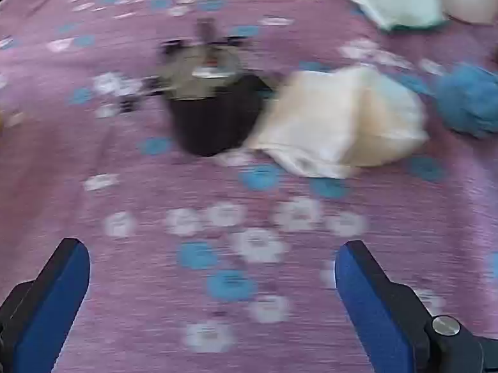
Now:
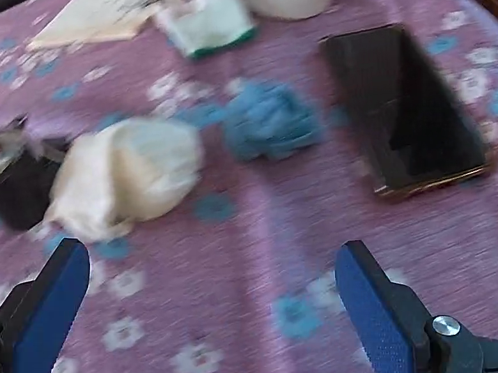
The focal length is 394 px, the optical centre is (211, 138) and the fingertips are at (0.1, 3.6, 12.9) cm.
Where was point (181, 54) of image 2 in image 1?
[375, 25]
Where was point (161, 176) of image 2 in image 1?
[401, 126]
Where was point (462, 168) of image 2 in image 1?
out of view
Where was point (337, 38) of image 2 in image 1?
out of view
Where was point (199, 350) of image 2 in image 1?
[424, 294]
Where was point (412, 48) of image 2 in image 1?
out of view
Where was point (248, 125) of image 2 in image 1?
[466, 100]
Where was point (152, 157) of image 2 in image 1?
[394, 106]
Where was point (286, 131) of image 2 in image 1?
[495, 114]
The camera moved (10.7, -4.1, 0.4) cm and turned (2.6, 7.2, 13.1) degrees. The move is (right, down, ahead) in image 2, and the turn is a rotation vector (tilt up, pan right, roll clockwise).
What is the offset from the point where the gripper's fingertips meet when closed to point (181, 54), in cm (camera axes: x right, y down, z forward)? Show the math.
Same point in image 1: (375, 25)
Lens distortion: too large to triangulate
Depth by eye ≈ 34.4 cm
Right of the camera ≈ -2.6 cm
Down from the camera ≈ -7.5 cm
From the fingertips = (right, down, depth) − fingertips = (-2.6, -7.5, 34.4) − (0.1, 3.6, 12.9) = (-2.7, -11.1, 21.5) cm
Is that point where the fingertips would close? no
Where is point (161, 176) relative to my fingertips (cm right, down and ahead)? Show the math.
Same point in image 1: (401, 126)
Lens distortion: too large to triangulate
Depth by eye ≈ 21.5 cm
Right of the camera = (x − centre x) × depth / focal length = (161 − 211) × 21.5 / 394 = -2.7 cm
Down from the camera = (y − centre y) × depth / focal length = (176 − 138) × 21.5 / 394 = 2.1 cm
From the fingertips = (right, down, depth) − fingertips = (-2.7, 2.1, 21.5) − (0.1, 3.6, 12.9) = (-2.8, -1.5, 8.6) cm
Is that point where the fingertips would close? no
